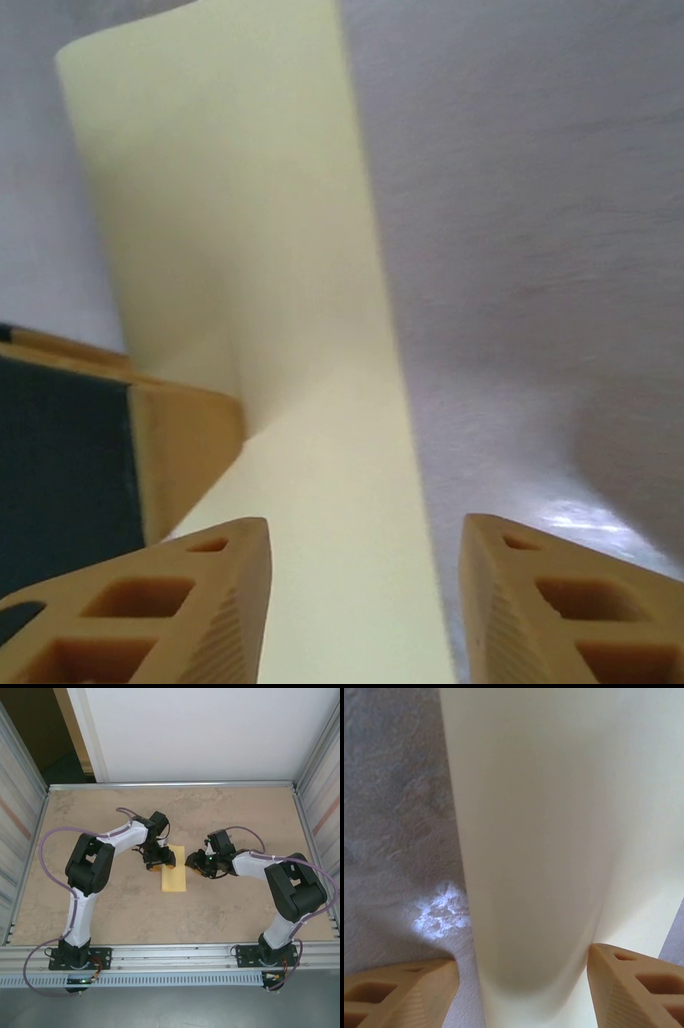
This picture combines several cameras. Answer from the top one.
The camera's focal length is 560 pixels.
Straight-line range from the fingertips to the paper at pixel column 281, row 257: 7.5 centimetres.
